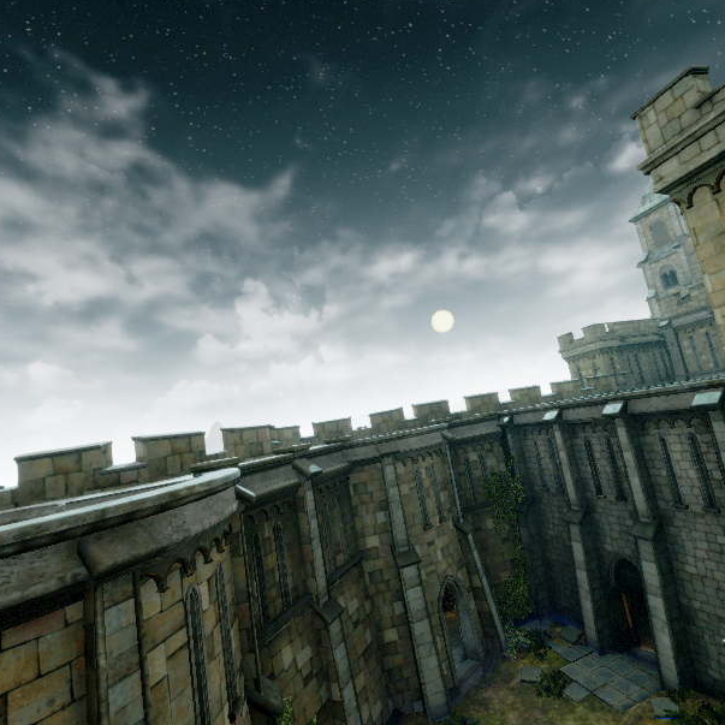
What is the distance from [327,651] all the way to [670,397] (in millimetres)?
14152

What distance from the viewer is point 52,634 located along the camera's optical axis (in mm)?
4632

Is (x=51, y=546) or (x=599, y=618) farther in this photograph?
(x=599, y=618)

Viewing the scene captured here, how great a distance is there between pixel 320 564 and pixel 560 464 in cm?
1182

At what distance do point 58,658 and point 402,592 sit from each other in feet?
43.2

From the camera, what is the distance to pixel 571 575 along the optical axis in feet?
58.3

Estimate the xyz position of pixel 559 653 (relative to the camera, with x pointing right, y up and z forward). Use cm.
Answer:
(842, -1245, 1594)

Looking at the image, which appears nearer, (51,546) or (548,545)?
(51,546)

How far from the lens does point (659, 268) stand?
4774 centimetres

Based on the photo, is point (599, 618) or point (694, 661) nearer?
point (694, 661)

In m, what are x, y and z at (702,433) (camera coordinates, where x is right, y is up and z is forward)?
(11.23, -2.38, 12.42)

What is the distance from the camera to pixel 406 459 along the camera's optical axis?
16.8m

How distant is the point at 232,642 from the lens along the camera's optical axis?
7.57 m

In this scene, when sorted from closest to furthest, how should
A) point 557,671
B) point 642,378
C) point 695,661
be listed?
point 695,661 < point 557,671 < point 642,378

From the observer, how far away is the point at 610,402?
49.5 feet

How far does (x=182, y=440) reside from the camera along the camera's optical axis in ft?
45.0

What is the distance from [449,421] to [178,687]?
16.3 m

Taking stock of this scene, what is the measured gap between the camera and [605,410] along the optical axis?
14.9 metres

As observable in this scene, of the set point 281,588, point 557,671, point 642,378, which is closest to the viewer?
point 281,588

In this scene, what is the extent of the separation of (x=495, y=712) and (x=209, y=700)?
12.8 metres

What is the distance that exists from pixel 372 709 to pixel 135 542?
13.1 metres

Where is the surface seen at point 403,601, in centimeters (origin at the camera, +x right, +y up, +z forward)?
(166, -969, 1523)

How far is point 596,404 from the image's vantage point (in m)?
15.8
